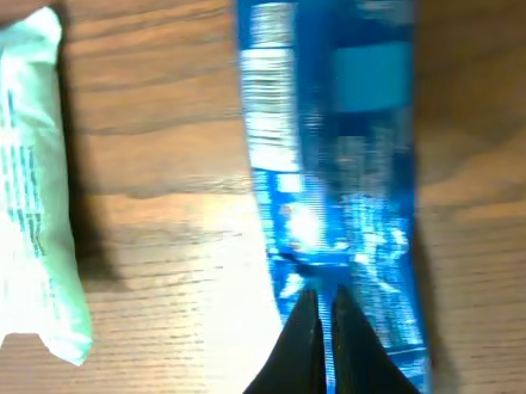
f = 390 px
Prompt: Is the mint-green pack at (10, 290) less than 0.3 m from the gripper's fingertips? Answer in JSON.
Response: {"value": true}

